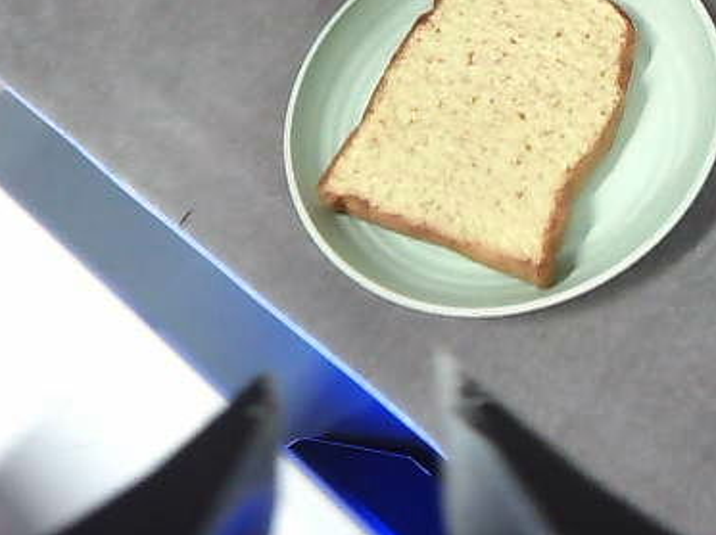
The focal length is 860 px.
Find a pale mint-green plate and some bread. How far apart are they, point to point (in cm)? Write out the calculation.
Pale mint-green plate: pixel (653, 171), depth ≈ 37.4 cm
Bread: pixel (492, 116), depth ≈ 38.5 cm
Offset across the image ≈ 7.2 cm
Depth offset = 38.5 - 37.4 = 1.1 cm
Distance = √(offset across the image² + depth offset²) = √(7.2² + 1.1²) = 7.3 cm
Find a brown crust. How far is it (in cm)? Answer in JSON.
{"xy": [538, 273], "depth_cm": 35.4}
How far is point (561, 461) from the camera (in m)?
0.099
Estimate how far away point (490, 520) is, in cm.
9.9
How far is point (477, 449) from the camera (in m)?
0.104
